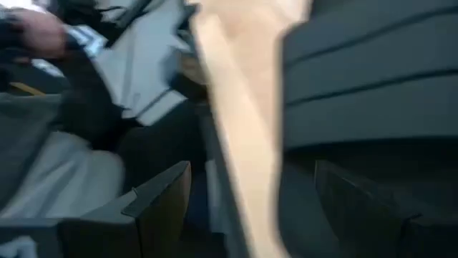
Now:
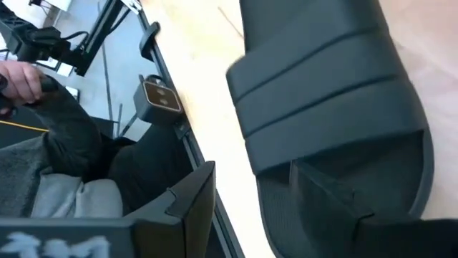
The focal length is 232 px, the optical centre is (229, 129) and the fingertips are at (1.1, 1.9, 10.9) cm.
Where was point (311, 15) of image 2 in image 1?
out of view
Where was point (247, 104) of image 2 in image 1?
[297, 72]
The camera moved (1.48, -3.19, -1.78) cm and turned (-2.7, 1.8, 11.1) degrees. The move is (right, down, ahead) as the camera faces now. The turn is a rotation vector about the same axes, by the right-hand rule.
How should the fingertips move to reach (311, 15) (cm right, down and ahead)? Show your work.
In image 1: out of view, so can't triangulate
Depth ≈ 12.4 cm
Right of the camera = (x - centre x) · depth / focal length = (311 - 229) · 12.4 / 232 = 4.4 cm
Down from the camera = (y - centre y) · depth / focal length = (15 - 129) · 12.4 / 232 = -6.1 cm
Offset = (right, down, depth) - fingertips = (4.4, -6.1, 12.4) - (1.1, 1.9, 10.9) = (3.3, -8.0, 1.5) cm
Between the fingers? no
